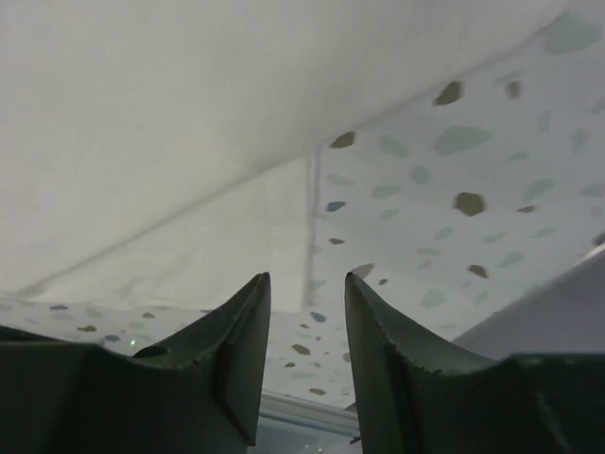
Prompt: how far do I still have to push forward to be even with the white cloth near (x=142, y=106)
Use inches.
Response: Around 2.7 in.

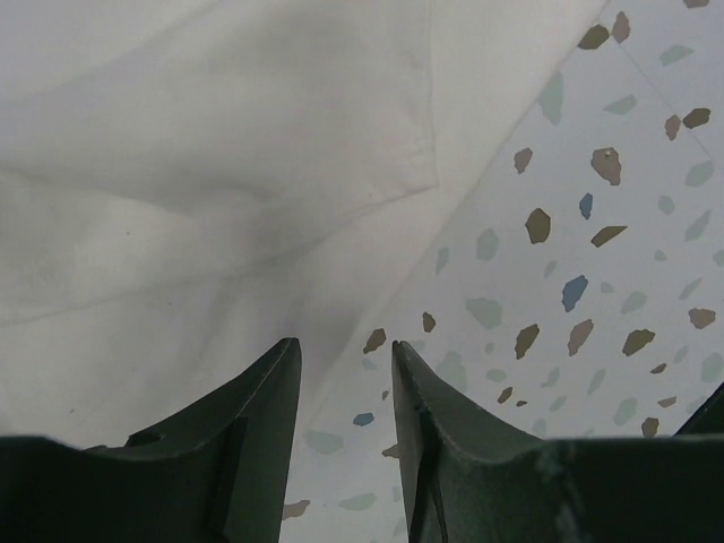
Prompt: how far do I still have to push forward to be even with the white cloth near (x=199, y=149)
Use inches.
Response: Around 2.0 in.

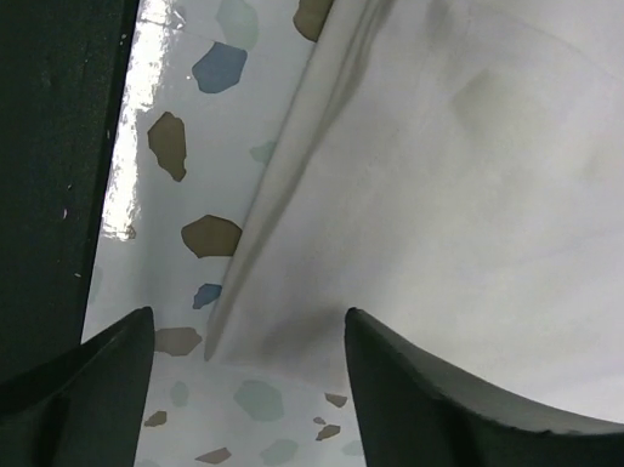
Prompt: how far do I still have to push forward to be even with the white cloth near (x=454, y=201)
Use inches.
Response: Around 1.1 in.

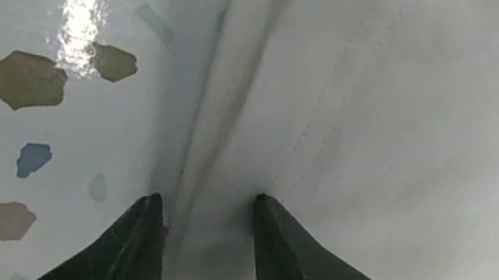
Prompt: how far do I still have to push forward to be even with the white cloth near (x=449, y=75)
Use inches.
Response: Around 0.7 in.

